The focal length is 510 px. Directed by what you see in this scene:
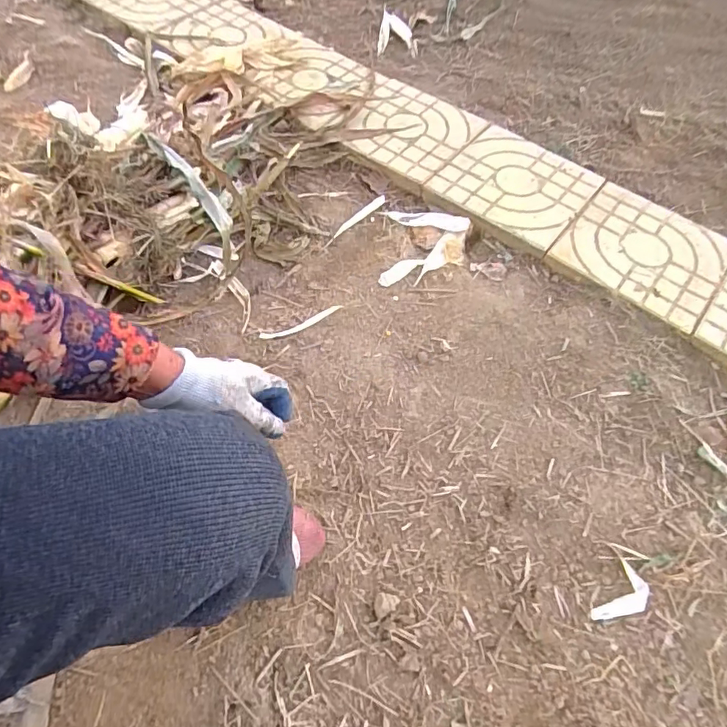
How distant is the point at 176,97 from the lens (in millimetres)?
1244

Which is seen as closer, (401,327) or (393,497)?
(393,497)

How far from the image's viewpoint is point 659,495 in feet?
2.525

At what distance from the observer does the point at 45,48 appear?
1.339 metres

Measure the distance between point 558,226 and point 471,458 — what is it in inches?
21.47

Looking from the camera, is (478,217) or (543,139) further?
(543,139)

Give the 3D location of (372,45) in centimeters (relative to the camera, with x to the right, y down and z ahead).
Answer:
(2.5, -87.1, 138.9)

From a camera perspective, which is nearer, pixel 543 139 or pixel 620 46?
pixel 543 139

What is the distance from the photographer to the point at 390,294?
3.154ft

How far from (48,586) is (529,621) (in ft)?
1.902

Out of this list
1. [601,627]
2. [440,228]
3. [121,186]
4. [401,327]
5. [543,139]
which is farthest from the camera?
[543,139]

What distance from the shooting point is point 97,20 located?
1385mm

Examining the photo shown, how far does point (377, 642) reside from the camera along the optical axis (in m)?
0.616

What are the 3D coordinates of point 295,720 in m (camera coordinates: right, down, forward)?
(-0.076, 0.398, 0.565)

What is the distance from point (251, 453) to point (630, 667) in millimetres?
617

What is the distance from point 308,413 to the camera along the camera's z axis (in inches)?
31.08

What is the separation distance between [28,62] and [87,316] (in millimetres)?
1341

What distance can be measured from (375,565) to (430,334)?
1.373 feet

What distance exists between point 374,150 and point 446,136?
0.575 feet

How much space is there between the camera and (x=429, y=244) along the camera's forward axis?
1.029 metres

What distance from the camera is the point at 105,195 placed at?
766mm

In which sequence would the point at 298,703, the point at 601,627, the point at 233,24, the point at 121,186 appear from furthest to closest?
the point at 233,24 → the point at 121,186 → the point at 601,627 → the point at 298,703

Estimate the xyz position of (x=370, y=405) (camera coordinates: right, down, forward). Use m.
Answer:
(0.011, 0.067, 0.812)
